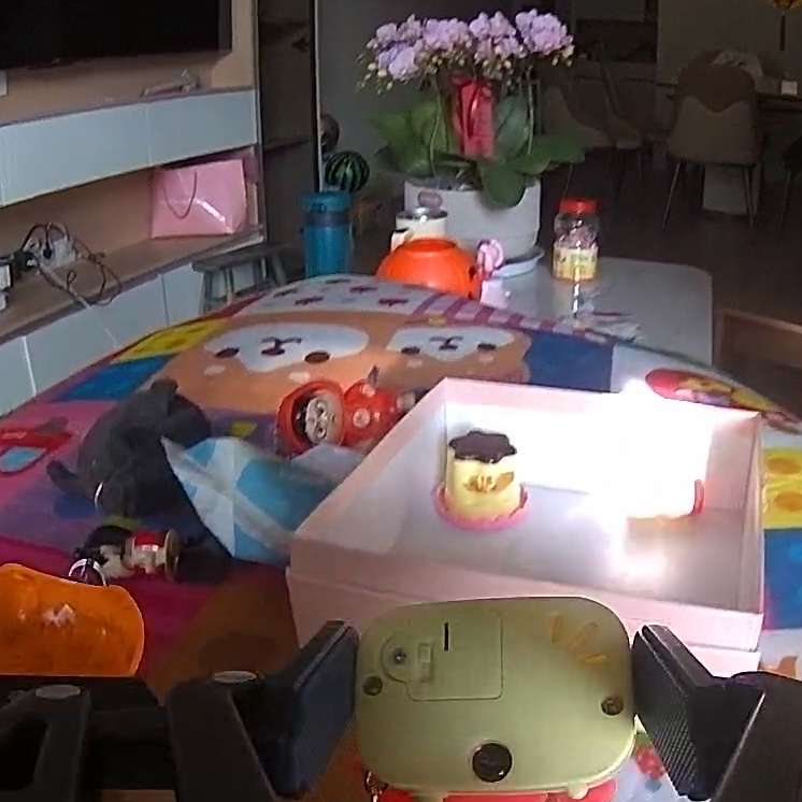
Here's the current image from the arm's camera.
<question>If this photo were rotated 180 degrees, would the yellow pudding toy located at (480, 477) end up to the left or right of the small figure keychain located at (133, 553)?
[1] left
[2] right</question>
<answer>[1]</answer>
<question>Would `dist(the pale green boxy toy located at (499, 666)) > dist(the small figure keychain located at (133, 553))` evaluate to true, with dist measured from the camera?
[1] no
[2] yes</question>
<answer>[1]</answer>
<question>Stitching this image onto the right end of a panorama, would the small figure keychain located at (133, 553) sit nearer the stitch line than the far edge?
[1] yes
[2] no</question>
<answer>[1]</answer>
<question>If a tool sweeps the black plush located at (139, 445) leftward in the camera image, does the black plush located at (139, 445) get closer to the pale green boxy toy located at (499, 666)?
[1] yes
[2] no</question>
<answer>[2]</answer>
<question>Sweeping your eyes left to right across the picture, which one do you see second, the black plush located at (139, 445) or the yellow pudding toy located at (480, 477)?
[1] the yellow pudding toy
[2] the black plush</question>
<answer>[1]</answer>
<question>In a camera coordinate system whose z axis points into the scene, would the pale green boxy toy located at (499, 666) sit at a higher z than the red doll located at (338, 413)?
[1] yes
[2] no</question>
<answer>[2]</answer>
